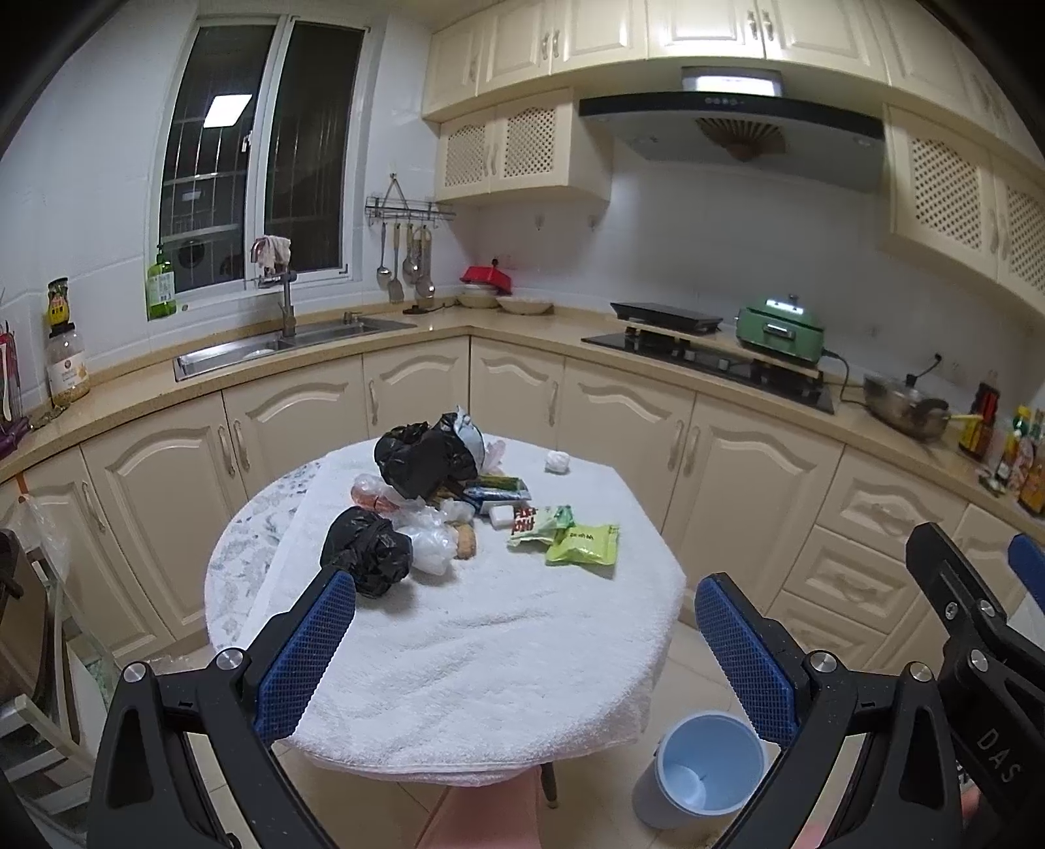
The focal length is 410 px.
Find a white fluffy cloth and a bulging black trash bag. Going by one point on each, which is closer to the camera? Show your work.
White fluffy cloth: pixel (488, 670), depth: about 31.1 cm
Bulging black trash bag: pixel (415, 458), depth: about 48.2 cm
Depths: 31.1 < 48.2
Closer: white fluffy cloth
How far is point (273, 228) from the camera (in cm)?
124.6
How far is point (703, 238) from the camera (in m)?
1.245
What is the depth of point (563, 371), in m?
1.196
